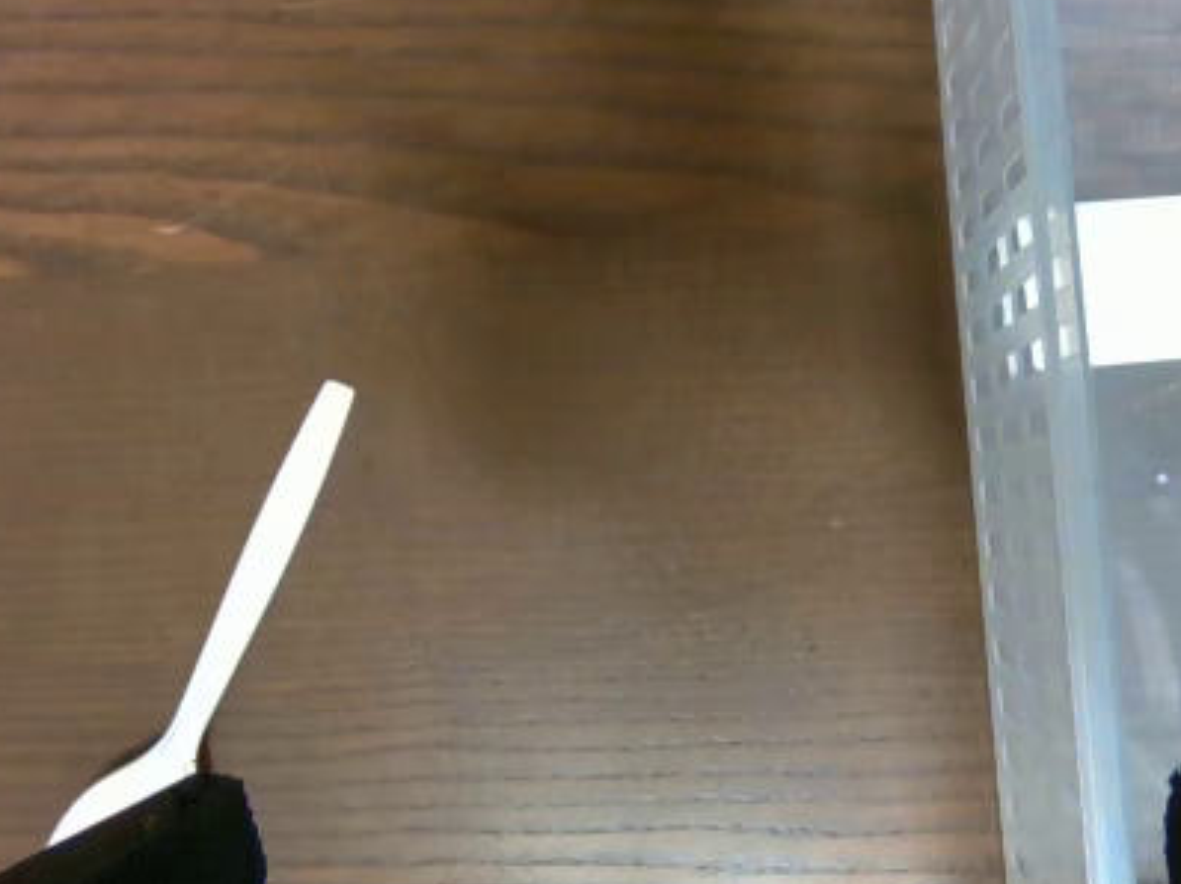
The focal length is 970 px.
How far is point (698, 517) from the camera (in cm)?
25.9
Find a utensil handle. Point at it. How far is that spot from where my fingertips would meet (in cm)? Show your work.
Where the fingertips would meet: pixel (691, 830), depth ≈ 9.5 cm
Utensil handle: pixel (310, 458), depth ≈ 25.5 cm
Ahead = object depth − fingertip depth = 25.5 − 9.5 = 16.0 cm
Right of the fingertips ≈ -10.3 cm
Down from the fingertips ≈ -4.2 cm
Straight-line distance = √(ahead² + right² + down²) = √(16.0² + (-10.3)² + (-4.2)²) = 19.5 cm
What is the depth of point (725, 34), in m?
0.266
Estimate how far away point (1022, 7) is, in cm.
17.9
